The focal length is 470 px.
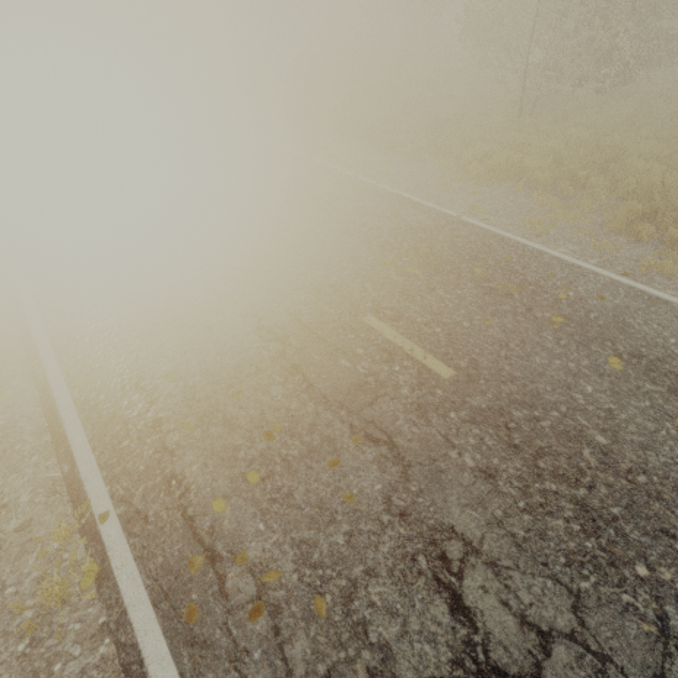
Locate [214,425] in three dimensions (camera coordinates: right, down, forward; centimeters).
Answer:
(-131, 91, 489)

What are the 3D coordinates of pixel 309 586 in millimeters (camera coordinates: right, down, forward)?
(-231, 1882, 3577)

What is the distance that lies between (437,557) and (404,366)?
7.33 feet

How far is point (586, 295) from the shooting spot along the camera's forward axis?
21.6 feet

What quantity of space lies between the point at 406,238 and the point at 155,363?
183 inches

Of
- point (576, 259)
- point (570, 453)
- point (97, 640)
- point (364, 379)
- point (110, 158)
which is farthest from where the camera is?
point (110, 158)

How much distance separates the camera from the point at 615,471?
13.8 ft

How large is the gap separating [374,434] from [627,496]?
2.21 m

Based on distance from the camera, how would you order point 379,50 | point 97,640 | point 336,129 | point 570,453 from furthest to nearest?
point 379,50 > point 336,129 > point 570,453 > point 97,640

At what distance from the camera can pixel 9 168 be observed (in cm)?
1264

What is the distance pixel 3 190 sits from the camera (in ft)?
37.0

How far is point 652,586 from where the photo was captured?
11.3 ft

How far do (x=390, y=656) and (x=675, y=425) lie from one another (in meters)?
3.50

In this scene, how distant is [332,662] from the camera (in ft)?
10.5

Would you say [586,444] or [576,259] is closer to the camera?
[586,444]

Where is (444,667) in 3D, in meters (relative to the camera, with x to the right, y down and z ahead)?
(0.70, 2.16, 3.13)

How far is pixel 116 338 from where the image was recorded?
6.21 m

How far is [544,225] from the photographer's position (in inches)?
348

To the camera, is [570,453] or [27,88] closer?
[570,453]

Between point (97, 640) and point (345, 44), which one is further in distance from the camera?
point (345, 44)

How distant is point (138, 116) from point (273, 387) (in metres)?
16.0

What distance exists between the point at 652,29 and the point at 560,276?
1397 centimetres
